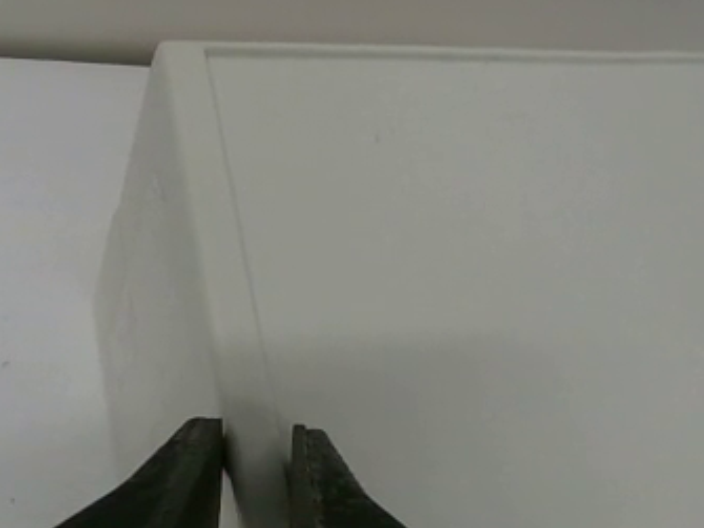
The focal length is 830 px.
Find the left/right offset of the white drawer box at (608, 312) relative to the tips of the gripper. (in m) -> right: 0.076 meters
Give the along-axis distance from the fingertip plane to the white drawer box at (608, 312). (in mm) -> roughly 39 millimeters
